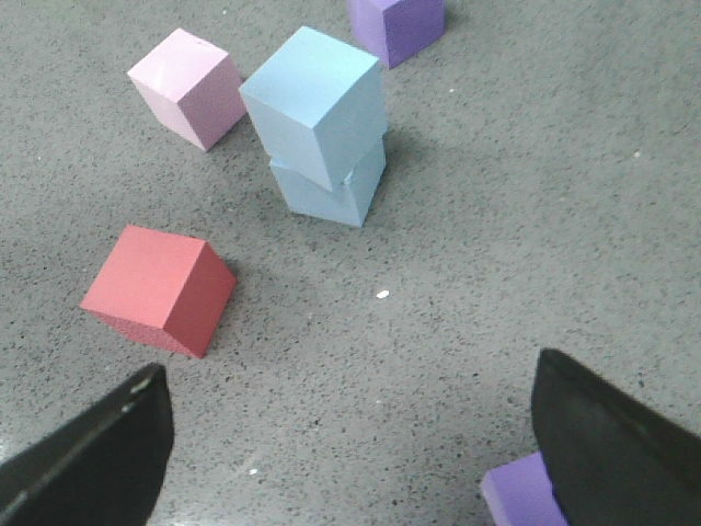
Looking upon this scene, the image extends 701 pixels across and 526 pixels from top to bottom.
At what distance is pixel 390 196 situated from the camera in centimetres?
41.4

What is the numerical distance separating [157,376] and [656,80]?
0.454 m

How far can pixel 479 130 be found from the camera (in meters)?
0.431

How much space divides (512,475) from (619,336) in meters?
0.133

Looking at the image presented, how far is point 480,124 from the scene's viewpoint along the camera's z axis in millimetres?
433

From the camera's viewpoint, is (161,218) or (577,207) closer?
(577,207)

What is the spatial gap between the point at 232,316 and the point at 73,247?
6.13 inches

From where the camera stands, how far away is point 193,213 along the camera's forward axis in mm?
435

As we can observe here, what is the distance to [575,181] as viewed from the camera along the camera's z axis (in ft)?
1.295

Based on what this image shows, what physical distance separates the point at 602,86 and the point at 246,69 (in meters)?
0.308

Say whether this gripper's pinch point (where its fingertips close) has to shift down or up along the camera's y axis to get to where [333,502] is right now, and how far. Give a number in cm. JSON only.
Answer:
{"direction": "down", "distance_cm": 11.5}

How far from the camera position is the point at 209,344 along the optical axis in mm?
377

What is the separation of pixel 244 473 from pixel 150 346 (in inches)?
4.52

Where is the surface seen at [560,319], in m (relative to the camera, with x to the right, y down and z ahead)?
(0.137, 0.044, 0.348)

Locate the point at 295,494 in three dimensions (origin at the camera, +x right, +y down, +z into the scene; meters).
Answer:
(-0.031, 0.145, 0.322)

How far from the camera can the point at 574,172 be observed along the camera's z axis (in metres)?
0.398

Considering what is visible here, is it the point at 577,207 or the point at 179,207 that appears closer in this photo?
the point at 577,207

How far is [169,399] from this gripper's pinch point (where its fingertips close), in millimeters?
40

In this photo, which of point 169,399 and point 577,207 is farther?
point 577,207

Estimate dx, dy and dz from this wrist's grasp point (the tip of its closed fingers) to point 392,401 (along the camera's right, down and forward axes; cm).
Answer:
(2.6, 6.3, 22.3)

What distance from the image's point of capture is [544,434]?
0.110 metres

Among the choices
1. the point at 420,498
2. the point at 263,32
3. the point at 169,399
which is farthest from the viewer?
the point at 263,32

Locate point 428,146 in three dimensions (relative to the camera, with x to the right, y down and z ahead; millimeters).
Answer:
(65, -83, 431)

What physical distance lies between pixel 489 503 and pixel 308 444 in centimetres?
11.0

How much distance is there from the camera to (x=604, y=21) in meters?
0.465

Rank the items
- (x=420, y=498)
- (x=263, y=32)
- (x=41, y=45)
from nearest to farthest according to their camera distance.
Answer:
(x=420, y=498)
(x=263, y=32)
(x=41, y=45)

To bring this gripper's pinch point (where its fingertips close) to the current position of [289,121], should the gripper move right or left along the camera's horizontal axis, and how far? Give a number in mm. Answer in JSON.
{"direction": "left", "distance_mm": 36}
